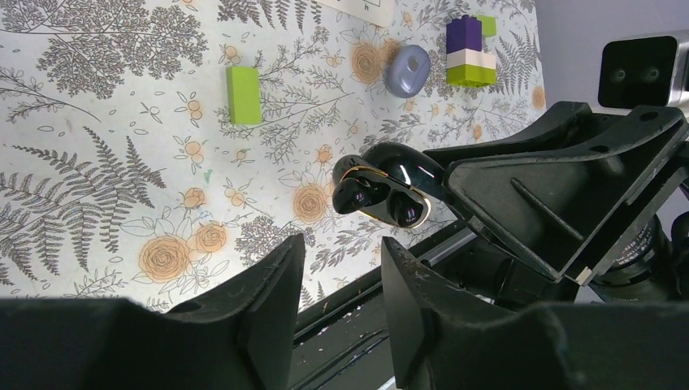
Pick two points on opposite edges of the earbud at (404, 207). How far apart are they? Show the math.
Physical span ≈ 1.4 cm
Edges: (395, 221), (411, 198)
Span in pixels = √((411 - 395)² + (221 - 198)²) = 28 px
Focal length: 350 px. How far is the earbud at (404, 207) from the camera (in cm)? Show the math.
Distance = focal length × physical span / span in pixels = 350 × 1.4 / 28 = 17.5 cm
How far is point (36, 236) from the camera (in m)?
0.253
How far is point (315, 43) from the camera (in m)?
0.362
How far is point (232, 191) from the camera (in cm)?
32.8
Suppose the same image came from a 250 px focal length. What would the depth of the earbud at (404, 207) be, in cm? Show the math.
Distance = focal length × physical span / span in pixels = 250 × 1.4 / 28 = 12.5 cm
